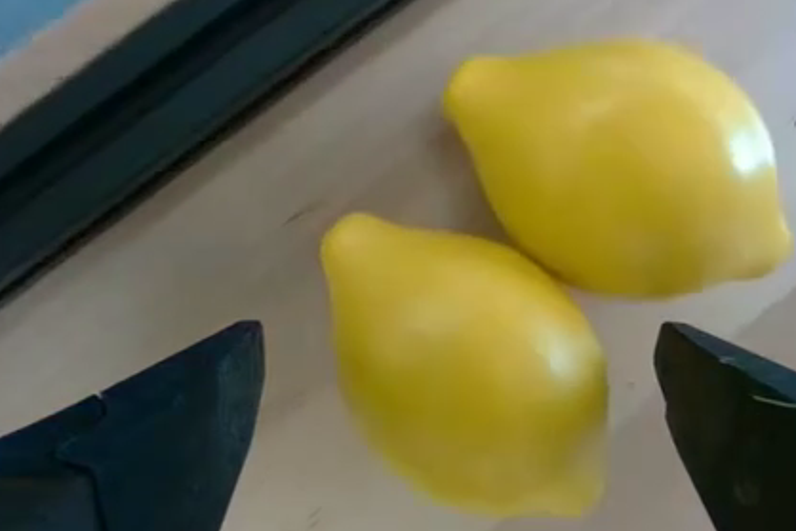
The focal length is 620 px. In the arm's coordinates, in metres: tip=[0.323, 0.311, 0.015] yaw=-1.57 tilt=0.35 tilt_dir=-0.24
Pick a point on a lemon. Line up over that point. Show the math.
Lemon: at (471, 356)
Spot straight below the gripper: (460, 353)
Offset right in the image ≈ -0.001 m
Offset up in the image ≈ 0.002 m
Image right, in the arm's axes = (cos(yaw), sin(yaw)) = (cos(-1.57), sin(-1.57)) = (0.001, -1.000)
Image up, in the arm's axes = (-sin(yaw), cos(yaw)) = (1.000, 0.001)
Move = offset right * image right + offset up * image up = -0.001 * (0.001, -1.000) + 0.002 * (1.000, 0.001) = (0.002, 0.001) m
Target = tip + move = (0.323, 0.311) + (0.002, 0.001) = (0.325, 0.312) m
Distance to move = sqrt(0.002^2 + 0.001^2) = 0.002 m
Lined up already (within 0.02 m)? 0.002 < 0.02, so yes
